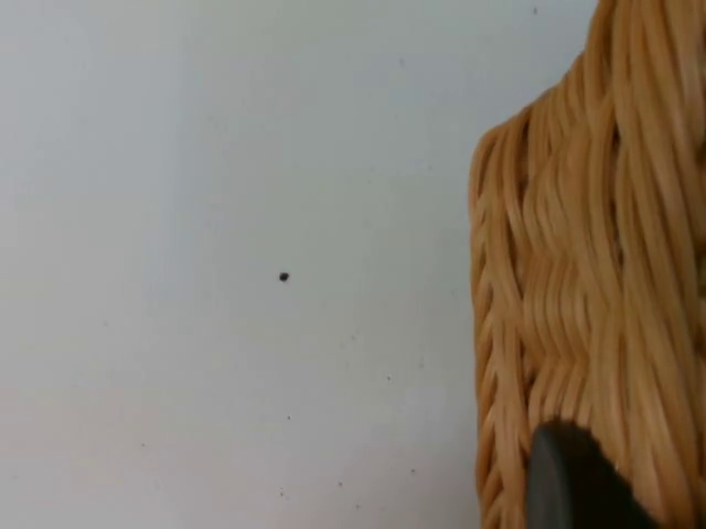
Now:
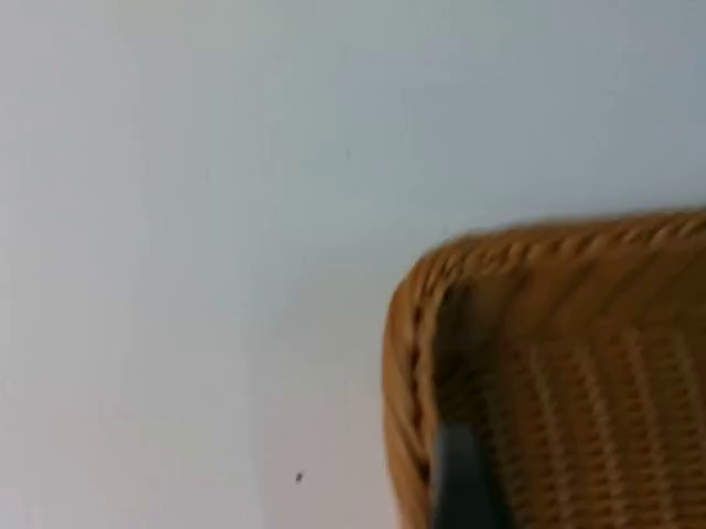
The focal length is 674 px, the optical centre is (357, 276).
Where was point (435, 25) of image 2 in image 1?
out of view
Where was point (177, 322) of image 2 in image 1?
[135, 23]
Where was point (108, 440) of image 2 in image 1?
out of view
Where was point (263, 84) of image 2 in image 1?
out of view
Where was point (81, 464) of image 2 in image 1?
out of view
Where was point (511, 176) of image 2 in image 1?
out of view
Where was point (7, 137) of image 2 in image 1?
out of view
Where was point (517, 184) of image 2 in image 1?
out of view
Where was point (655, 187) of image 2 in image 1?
out of view
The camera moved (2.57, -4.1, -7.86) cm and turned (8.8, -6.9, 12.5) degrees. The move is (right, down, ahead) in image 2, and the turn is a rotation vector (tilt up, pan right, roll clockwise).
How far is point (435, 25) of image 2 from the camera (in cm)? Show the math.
In image 1: out of view, so can't triangulate
Estimated depth: about 30.3 cm
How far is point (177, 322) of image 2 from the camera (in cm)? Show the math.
In image 1: (135, 23)
Lens distortion: small
Without the rotation = (135, 23) rotated by (-8.8, 6.9, -12.5) degrees = (193, 182)
Parallax in y = 182 - 322 = -140 px
Pixels from centre = 182 - 276 = -94 px
Depth = (focal length * move down - pixels from centre * move ahead) / parallax = (674 * (-4.1) - (-94) * (-7.86)) / (-140) = (-2763.4 - 738.84) / (-140) = -3502.24 / (-140) = 25.0 cm
